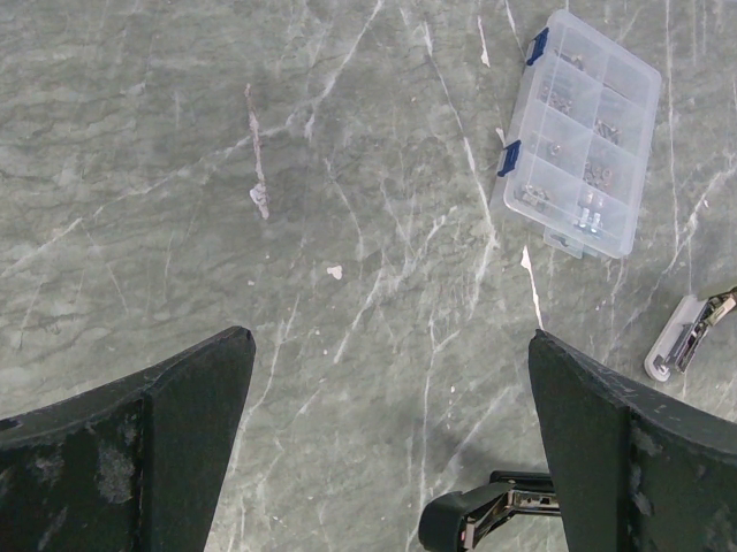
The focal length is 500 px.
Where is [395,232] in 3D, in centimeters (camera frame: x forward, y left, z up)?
(41.0, -2.3, 3.5)

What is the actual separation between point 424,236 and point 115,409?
34.7 centimetres

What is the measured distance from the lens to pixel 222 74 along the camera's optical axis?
384 millimetres

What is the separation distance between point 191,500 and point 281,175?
30.4cm

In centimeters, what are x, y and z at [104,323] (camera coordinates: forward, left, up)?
(33.9, 17.2, -3.1)

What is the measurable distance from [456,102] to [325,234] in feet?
0.58

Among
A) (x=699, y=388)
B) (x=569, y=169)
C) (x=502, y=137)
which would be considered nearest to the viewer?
(x=569, y=169)

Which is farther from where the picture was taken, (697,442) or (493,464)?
(493,464)

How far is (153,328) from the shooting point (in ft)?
1.14

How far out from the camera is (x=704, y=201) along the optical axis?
1.743 ft

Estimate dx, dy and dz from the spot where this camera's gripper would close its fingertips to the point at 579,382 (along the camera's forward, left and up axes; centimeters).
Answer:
(-4.9, -3.8, -0.4)

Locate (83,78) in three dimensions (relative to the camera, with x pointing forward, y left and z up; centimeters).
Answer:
(35.4, 19.3, 13.5)

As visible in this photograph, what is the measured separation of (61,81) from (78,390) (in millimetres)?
207

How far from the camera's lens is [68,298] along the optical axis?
0.33 meters

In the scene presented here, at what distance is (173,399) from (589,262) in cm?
44.8

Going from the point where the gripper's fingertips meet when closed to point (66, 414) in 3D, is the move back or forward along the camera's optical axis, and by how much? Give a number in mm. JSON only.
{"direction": "back", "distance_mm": 62}

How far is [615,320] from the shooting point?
470 millimetres

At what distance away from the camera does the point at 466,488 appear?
1.313 feet

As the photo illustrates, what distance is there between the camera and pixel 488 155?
448mm

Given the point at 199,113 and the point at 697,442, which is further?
the point at 199,113

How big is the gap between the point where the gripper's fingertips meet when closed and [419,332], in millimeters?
260

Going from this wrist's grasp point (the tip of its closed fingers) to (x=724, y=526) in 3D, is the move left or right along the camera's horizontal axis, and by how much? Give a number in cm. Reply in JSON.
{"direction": "right", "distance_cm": 3.6}

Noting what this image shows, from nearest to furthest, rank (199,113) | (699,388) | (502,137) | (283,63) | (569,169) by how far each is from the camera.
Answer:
(199,113), (283,63), (569,169), (502,137), (699,388)

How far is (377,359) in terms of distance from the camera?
39.1cm

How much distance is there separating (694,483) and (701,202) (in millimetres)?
587

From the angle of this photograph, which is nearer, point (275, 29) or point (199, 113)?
point (199, 113)

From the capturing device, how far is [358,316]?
1.283ft
